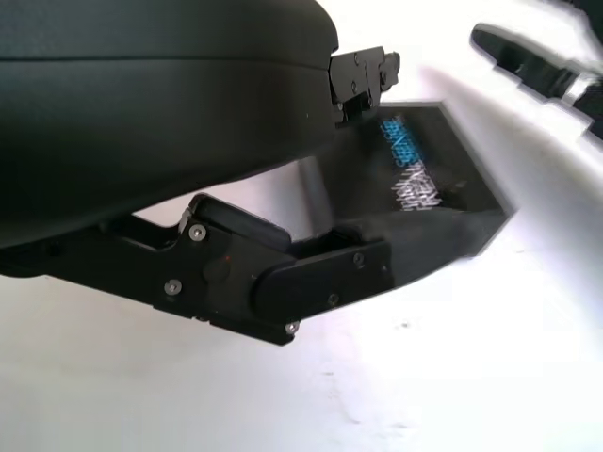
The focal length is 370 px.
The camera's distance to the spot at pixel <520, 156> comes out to 268 mm.
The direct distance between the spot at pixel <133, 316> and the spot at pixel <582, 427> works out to 207 mm.
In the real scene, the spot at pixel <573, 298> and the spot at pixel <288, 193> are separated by 170 mm, point to point.
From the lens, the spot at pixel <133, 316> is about 175 mm away.
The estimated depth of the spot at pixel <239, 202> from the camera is 229 mm.
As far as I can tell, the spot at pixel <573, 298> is 198 mm from the camera.
